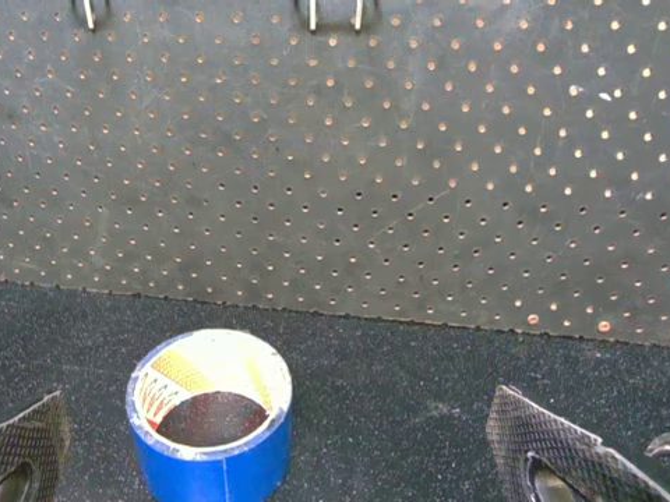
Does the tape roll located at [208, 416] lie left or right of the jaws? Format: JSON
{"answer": "left"}
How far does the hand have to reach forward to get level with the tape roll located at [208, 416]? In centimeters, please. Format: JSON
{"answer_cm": 12.6}
